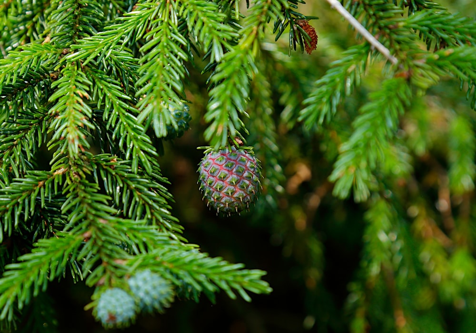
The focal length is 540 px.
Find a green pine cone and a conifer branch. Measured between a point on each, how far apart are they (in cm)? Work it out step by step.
Green pine cone: at (230, 179), depth ~ 28.1 cm
Conifer branch: at (206, 271), depth ~ 24.7 cm
Offset across the image ~ 4.3 cm
Depth offset = 28.1 - 24.7 = 3.4 cm
Distance = sqrt(offset across the image**2 + depth offset**2) = sqrt(4.3**2 + 3.4**2) = 5.5 cm
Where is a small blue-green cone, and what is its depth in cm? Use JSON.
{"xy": [151, 290], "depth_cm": 23.8}
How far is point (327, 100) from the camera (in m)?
0.28
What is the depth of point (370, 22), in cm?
28.6
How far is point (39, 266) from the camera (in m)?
0.25
